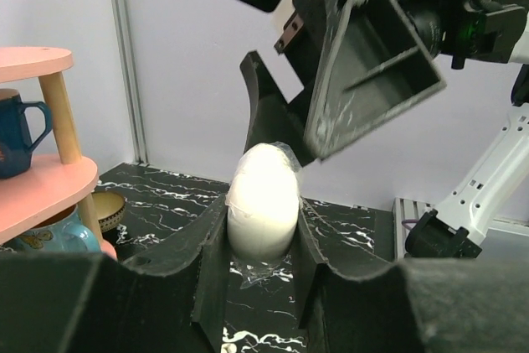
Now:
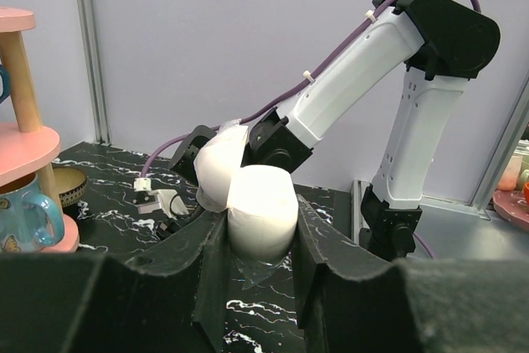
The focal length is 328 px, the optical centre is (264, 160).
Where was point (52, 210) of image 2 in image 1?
[90, 240]
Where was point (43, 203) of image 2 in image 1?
[82, 234]
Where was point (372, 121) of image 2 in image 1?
[413, 136]
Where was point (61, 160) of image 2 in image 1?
[103, 182]
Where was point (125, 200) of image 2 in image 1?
[162, 223]
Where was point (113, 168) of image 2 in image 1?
[150, 190]
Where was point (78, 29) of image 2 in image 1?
[117, 56]
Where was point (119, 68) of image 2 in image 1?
[155, 91]
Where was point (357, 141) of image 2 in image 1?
[398, 157]
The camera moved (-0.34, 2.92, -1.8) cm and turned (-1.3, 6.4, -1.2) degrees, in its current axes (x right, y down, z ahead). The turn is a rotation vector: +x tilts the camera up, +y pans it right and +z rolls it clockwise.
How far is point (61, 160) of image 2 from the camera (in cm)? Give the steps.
In image 1: (103, 182)
Lens distortion: small
Corrected for the turn = (103, 182) rotated by (1.3, -6.4, 1.2) degrees = (55, 172)
Parallax in y = 172 - 160 = 12 px
Pixels from centre = 172 - 160 = 12 px
Depth = (focal length * move down - pixels from centre * move ahead) / parallax = (328 * 2.92 - 12 * (-1.8)) / 12 = (957.76 - (-21.6)) / 12 = 979.36 / 12 = 81.6 cm
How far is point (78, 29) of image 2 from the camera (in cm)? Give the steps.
In image 1: (117, 56)
Lens distortion: small
Corrected for the turn = (117, 56) rotated by (1.3, -6.4, 1.2) degrees = (72, 38)
Parallax in y = 38 - 29 = 9 px, too small to triangulate
Depth by eye: about 81.3 cm
